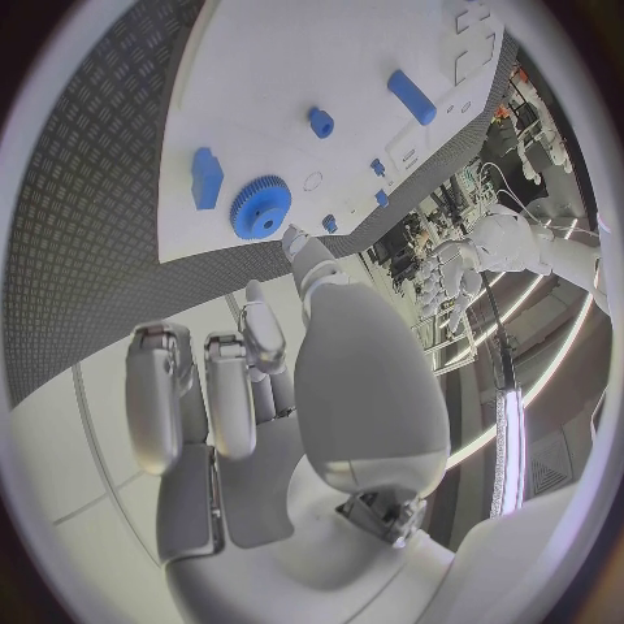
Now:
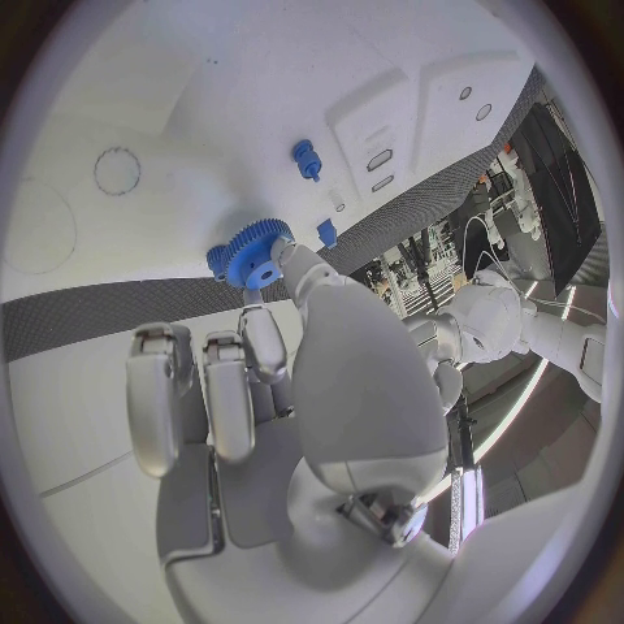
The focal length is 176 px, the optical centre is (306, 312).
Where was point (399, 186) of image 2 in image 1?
[421, 160]
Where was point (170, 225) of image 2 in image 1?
[316, 205]
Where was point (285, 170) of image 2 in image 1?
[365, 173]
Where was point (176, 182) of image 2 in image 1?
[326, 185]
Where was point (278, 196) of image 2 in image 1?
[360, 184]
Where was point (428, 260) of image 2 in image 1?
[462, 204]
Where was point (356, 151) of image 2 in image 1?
[397, 157]
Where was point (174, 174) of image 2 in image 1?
[327, 182]
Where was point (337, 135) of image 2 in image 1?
[388, 154]
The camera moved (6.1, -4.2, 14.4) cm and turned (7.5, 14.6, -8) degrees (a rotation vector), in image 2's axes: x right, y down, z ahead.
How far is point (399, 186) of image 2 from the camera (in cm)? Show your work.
Match in image 1: (421, 160)
Lens distortion: too large to triangulate
Depth by eye ~ 17.8 cm
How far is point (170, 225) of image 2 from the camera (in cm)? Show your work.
Match in image 1: (316, 205)
Lens distortion: too large to triangulate
Depth by eye ~ 9.2 cm
